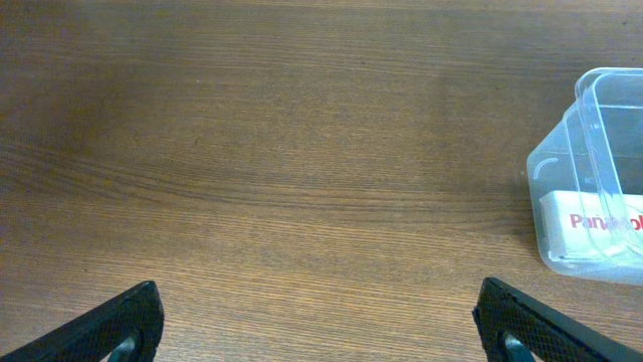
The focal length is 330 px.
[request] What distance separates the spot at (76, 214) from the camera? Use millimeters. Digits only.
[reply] 319
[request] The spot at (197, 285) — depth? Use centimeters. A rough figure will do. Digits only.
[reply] 28
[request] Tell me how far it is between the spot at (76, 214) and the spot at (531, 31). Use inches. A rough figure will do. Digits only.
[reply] 21
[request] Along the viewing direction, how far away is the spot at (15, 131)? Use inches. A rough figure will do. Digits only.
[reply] 15
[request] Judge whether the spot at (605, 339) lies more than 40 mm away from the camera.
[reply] yep
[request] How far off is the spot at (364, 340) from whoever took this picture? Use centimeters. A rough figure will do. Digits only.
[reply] 26
